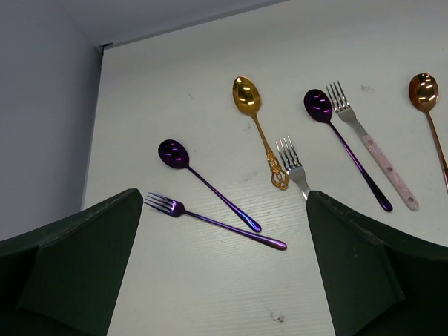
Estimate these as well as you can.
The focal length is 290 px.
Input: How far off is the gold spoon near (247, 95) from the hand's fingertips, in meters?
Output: 0.340 meters
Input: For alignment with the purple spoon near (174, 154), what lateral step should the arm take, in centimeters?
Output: Left 8.8 centimeters
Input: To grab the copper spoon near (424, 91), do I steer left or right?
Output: Right
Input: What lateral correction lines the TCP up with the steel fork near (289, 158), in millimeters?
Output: Right 85 millimeters
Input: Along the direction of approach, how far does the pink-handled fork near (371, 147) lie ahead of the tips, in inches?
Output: 7.6 inches
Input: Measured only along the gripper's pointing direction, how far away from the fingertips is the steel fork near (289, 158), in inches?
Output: 7.6 inches
